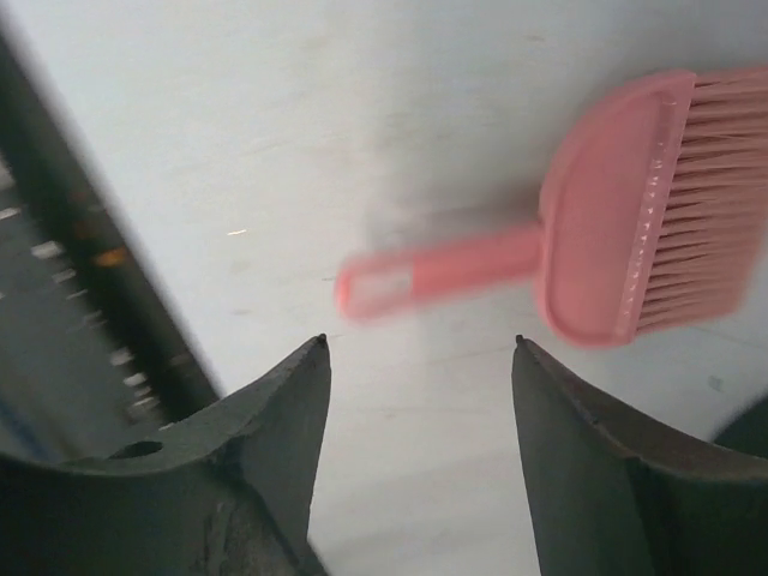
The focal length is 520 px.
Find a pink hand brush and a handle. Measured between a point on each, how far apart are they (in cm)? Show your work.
Pink hand brush: pixel (636, 251), depth ≈ 22.3 cm
Handle: pixel (391, 281), depth ≈ 21.9 cm
Difference across the image ≈ 10.6 cm
Depth difference = 22.3 - 21.9 = 0.4 cm
Distance = √(difference across the image² + depth difference²) = √(10.6² + 0.4²) = 10.6 cm
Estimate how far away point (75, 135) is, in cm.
17.2
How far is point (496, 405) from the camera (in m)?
0.273
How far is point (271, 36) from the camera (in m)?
0.164
